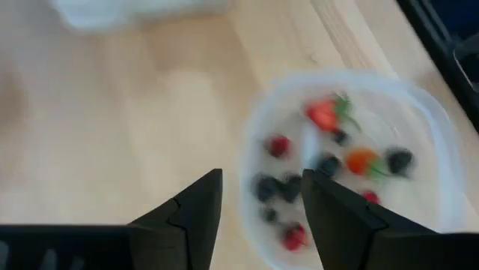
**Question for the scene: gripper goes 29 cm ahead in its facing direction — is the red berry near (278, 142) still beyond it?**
no

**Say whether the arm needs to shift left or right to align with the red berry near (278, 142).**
right

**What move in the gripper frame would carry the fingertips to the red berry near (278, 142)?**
right by 2.5 cm, then down by 2.8 cm, then forward by 12.0 cm

